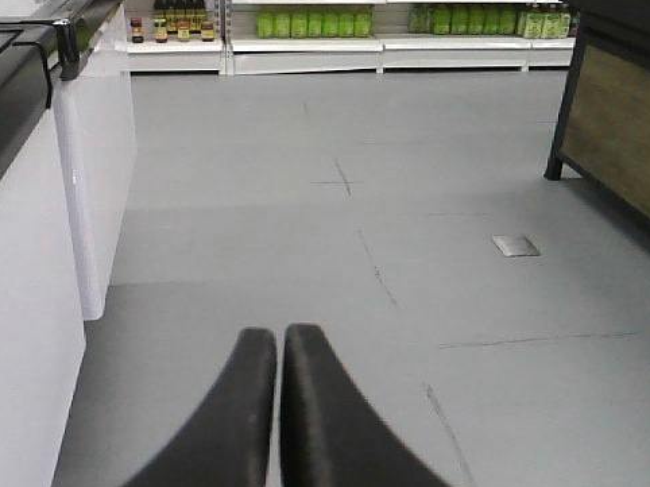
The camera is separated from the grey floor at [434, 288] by 1871mm.
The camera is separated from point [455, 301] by 1822mm.
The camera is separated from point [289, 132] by 2936mm.
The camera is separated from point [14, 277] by 682mm.
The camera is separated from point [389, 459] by 76mm.
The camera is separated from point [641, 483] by 1325mm.
